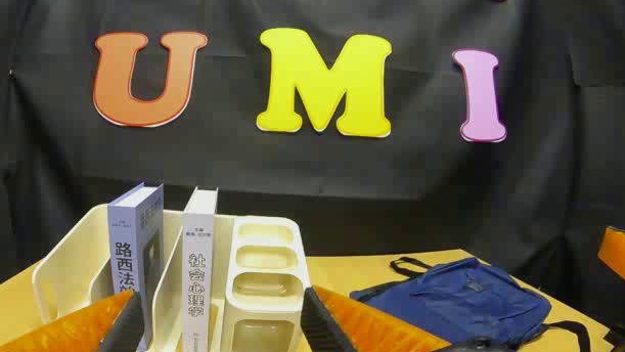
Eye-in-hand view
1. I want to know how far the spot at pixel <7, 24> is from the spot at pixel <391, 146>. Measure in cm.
115.7 cm.
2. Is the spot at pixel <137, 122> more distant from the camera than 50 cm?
Yep.
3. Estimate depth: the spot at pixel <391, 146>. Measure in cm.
87.0 cm.
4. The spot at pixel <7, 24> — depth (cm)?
50.9 cm.
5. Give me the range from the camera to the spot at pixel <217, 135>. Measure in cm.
75.7 cm.
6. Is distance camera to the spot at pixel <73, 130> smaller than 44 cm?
Nope.
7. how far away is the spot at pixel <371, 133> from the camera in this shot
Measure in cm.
84.3 cm.
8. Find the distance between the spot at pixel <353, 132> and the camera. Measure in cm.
83.3 cm.
